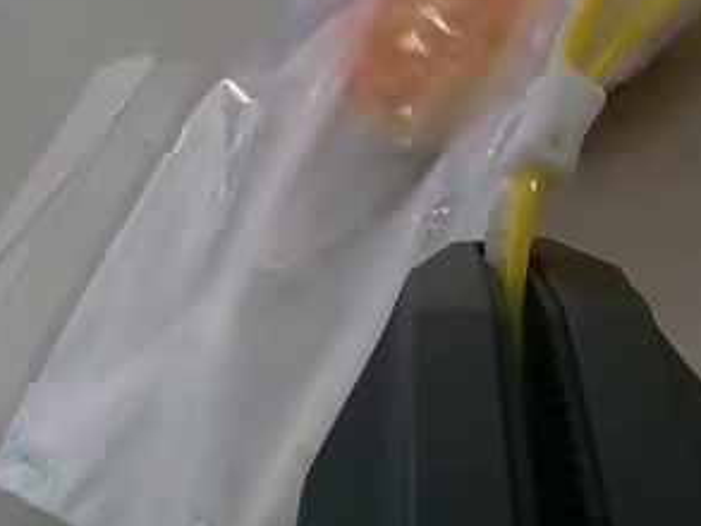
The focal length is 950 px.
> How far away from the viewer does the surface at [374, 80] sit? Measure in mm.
Roughly 201 millimeters
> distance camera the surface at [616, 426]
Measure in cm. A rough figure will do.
Roughly 7 centimeters
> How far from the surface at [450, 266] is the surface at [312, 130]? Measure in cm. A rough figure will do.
Roughly 13 centimeters
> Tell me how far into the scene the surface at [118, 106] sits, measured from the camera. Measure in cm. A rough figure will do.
Roughly 33 centimeters
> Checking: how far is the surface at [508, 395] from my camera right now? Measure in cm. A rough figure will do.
Roughly 7 centimeters
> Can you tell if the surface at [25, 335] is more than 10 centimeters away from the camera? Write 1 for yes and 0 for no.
1
